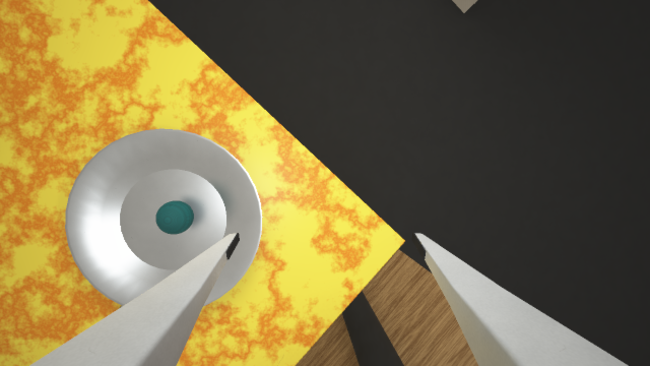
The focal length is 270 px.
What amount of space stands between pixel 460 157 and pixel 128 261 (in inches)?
51.80

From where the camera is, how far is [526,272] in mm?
1337

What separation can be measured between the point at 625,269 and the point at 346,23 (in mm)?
1887

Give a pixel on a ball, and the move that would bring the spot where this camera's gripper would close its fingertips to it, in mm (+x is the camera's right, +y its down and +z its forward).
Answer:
[175, 217], offset (-182, 12, 176)

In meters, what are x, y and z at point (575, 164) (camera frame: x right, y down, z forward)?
(1.259, -0.095, 1.346)

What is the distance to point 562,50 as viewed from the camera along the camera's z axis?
4.320 ft

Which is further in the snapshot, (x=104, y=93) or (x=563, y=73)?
(x=563, y=73)

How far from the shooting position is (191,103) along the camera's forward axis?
365mm

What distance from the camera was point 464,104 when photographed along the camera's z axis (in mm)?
1272

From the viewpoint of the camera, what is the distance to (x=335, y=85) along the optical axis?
1203 mm

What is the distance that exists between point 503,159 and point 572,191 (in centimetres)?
41.4

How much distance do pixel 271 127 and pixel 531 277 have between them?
1570mm

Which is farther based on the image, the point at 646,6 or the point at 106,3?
the point at 646,6

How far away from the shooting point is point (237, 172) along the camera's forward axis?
0.355 m

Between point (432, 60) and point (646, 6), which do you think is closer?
point (432, 60)

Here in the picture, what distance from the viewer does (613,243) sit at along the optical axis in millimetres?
1385

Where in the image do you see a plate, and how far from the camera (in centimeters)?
(132, 200), 35.7 centimeters

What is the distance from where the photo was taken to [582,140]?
4.415 ft

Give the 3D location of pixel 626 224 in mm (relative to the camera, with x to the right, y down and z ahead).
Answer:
(1564, 214, 1389)
